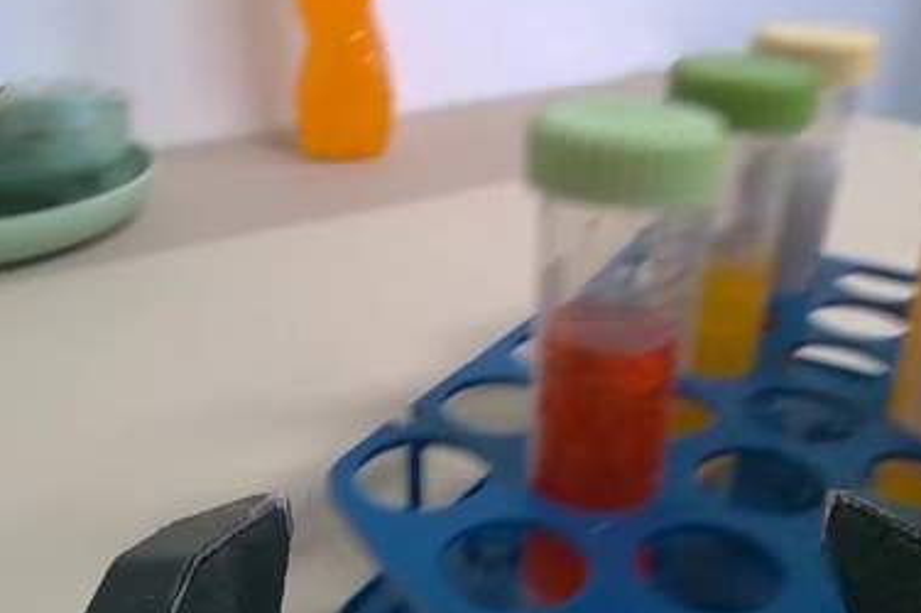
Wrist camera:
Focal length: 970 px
Prompt: What's the end-to-end length of the light green cap at column 765, row 94 in centimetres? Leave out the unit.
Response: 3.4

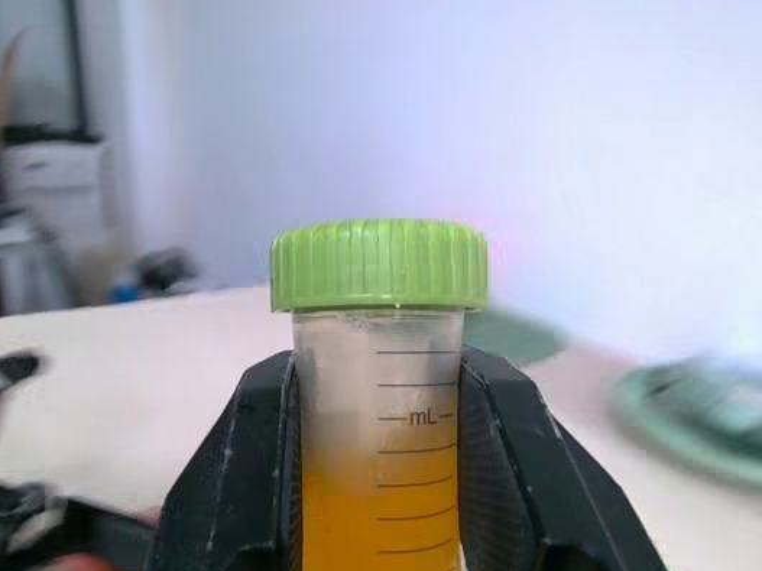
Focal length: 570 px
Prompt: What's the end-to-end length of the green cap in centimetres? Leave out the unit.
Response: 3.4

